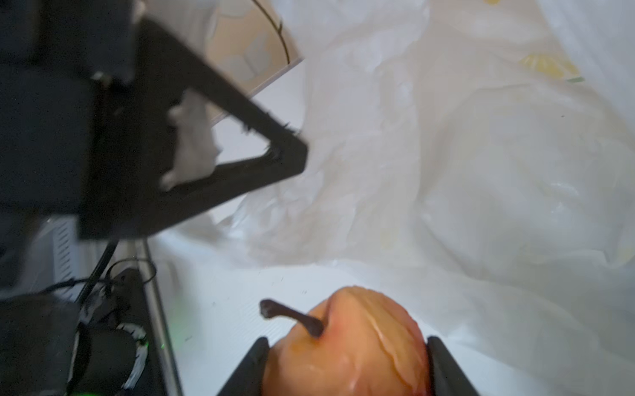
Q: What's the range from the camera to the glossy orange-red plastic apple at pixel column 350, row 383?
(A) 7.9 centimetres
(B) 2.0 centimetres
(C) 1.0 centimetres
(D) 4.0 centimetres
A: A
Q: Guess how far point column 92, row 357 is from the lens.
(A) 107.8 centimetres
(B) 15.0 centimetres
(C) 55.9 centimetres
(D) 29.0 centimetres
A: D
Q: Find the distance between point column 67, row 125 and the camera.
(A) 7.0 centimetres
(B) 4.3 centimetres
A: A
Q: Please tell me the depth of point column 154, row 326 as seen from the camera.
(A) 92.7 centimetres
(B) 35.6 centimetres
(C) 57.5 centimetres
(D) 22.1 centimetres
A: B
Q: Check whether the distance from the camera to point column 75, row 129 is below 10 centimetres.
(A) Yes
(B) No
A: A
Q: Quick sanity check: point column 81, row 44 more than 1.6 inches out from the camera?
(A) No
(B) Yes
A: B
